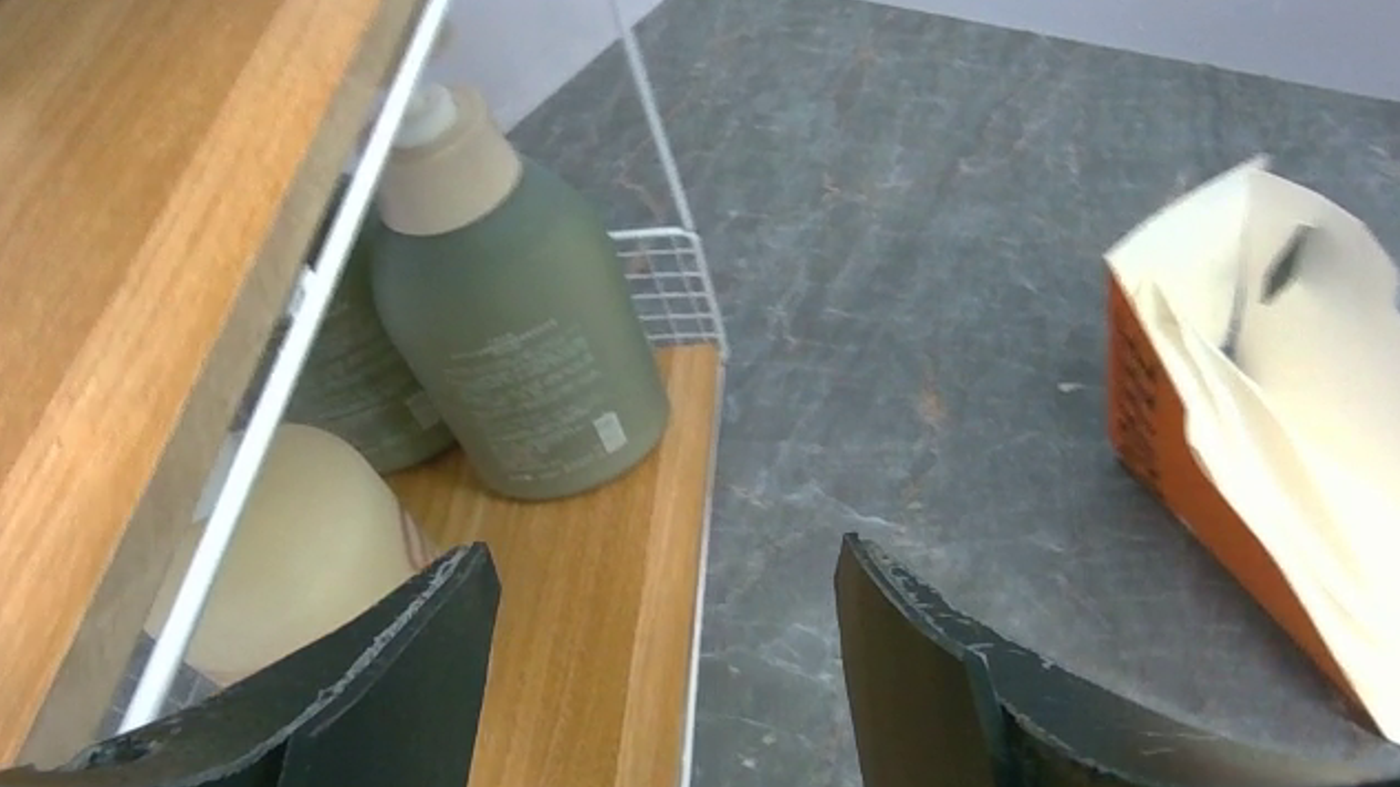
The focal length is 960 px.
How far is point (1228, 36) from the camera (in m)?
0.51
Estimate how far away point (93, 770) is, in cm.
6.4
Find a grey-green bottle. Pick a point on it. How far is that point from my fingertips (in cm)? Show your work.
Where the fingertips would meet: pixel (665, 566), depth ≈ 14.9 cm
Grey-green bottle: pixel (509, 334), depth ≈ 32.6 cm
Forward = object depth - fingertip depth = 32.6 - 14.9 = 17.7 cm
Right of the fingertips ≈ -5.5 cm
Down from the fingertips ≈ -5.7 cm
Straight-line distance = √(forward² + right² + down²) = √(17.7² + (-5.5)² + (-5.7)²) = 19.4 cm
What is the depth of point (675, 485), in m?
0.40
